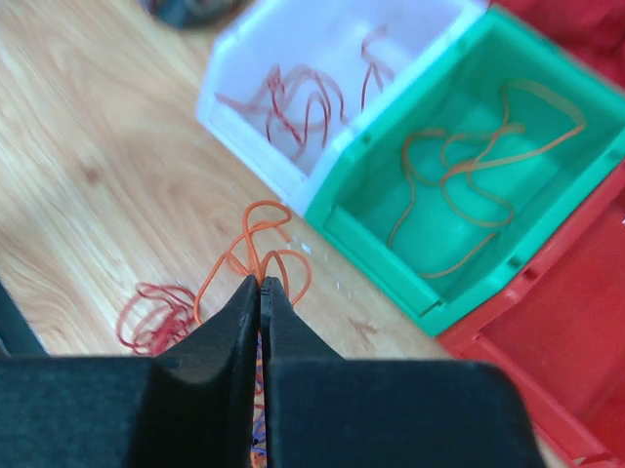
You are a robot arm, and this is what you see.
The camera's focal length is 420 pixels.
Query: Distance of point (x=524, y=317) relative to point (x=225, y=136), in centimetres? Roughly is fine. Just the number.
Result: 26
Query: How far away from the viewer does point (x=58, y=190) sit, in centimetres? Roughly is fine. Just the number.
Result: 35
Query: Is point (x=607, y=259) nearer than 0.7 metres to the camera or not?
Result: yes
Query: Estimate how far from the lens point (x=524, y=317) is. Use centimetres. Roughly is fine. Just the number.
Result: 31
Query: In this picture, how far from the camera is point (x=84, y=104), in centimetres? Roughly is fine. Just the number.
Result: 37
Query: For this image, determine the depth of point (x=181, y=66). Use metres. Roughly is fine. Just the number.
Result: 0.37
